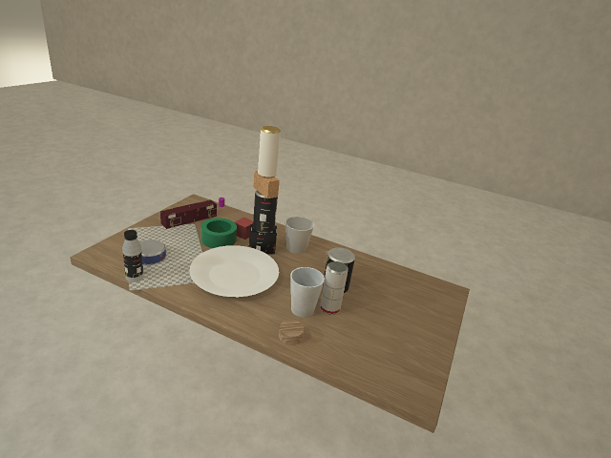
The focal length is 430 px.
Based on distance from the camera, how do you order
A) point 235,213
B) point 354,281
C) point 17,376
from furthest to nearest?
point 17,376 → point 235,213 → point 354,281

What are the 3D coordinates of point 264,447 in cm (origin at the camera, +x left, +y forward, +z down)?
(14.1, 147.9, 75.6)

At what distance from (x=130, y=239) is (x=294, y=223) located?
1.629 ft

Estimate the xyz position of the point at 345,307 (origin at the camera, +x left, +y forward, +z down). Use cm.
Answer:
(-10.4, 112.4, 20.7)

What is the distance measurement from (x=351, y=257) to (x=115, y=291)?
1.437 meters

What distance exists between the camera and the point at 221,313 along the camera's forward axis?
3.442 ft

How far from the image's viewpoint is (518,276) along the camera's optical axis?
104.34 inches

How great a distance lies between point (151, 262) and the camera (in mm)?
1180

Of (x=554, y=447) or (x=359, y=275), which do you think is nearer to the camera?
(x=359, y=275)

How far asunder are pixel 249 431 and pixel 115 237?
827 millimetres

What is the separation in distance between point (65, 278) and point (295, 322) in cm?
162.3

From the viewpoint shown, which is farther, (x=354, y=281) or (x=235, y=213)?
(x=235, y=213)

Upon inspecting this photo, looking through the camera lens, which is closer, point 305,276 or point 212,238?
point 305,276

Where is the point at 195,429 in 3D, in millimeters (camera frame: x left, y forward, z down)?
(389, 1504, 708)

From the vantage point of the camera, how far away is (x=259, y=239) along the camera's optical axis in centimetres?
127.5

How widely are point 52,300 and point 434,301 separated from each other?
1.738 metres

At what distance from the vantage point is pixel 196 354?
1.803 metres

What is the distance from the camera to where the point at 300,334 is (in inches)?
38.55

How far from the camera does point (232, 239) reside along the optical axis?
1.311 m

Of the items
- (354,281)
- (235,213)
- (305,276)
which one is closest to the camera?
(305,276)

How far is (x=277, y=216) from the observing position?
296.8 centimetres

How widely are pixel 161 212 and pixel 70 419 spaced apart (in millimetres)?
812

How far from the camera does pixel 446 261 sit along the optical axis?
2.698 m
